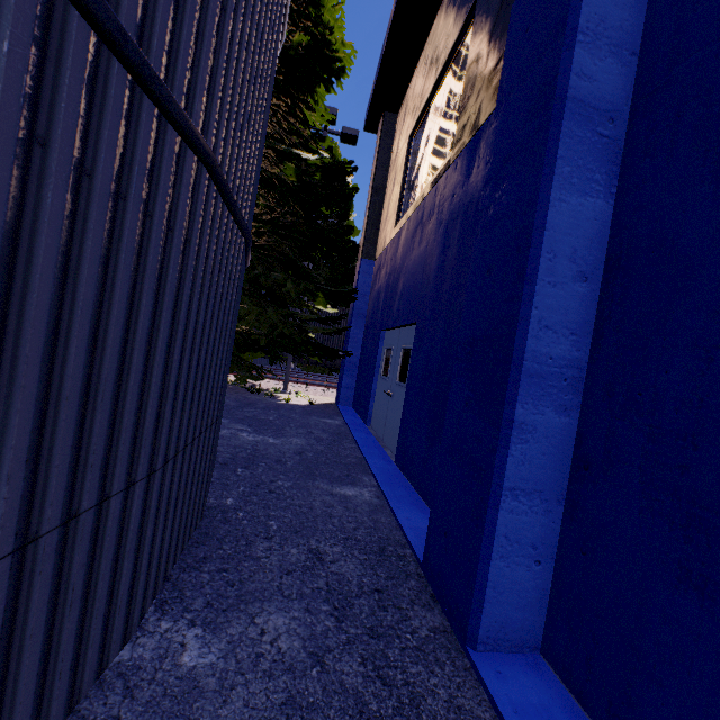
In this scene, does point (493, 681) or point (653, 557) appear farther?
point (493, 681)

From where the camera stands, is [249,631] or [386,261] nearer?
[249,631]

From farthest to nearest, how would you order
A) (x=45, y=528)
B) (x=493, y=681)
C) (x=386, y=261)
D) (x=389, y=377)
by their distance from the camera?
1. (x=386, y=261)
2. (x=389, y=377)
3. (x=493, y=681)
4. (x=45, y=528)

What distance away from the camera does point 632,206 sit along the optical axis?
2195 mm

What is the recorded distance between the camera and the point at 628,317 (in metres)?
2.11

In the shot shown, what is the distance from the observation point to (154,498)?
208 cm

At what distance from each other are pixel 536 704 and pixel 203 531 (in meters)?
2.75

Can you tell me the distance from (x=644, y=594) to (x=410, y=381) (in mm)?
4465

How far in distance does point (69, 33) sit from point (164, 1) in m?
0.64

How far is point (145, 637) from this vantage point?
2.08 metres

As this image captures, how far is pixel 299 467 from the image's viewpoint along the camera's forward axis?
5434mm

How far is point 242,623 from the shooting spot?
2.29 meters

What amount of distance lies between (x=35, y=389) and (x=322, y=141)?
44.7 feet

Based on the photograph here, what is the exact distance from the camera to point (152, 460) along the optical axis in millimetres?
1983

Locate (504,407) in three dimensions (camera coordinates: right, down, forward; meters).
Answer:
(0.94, 0.31, 2.33)

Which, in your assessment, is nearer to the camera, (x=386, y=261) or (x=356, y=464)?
(x=356, y=464)

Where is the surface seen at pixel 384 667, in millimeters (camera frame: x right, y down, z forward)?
(143, 1825, 2135)

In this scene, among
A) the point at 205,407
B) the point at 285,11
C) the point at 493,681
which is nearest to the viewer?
the point at 493,681

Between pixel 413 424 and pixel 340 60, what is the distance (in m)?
9.21

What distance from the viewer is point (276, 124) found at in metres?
9.78

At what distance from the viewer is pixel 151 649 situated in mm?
2010

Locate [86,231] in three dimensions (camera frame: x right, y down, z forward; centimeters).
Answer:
(-98, -46, 129)

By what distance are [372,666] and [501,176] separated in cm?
353
